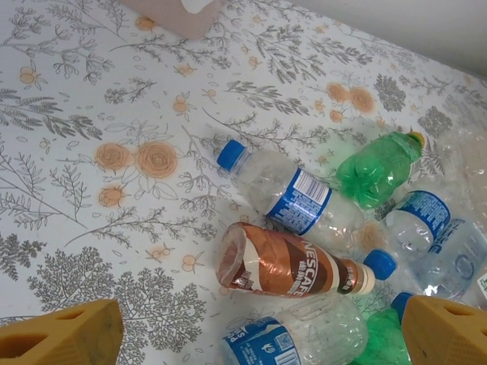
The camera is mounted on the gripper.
Suppose someone mistakenly exchanged the positions of the green bottle at <375, 170> and the label at <262, 345>. Would the label at <262, 345> end up on the left or right of the green bottle at <375, 170> from this camera's view?
Answer: right
Which direction should the green bottle at <375, 170> be nudged, right or left, to bring it sideways toward the label at <262, 345> in the picture?
Answer: left
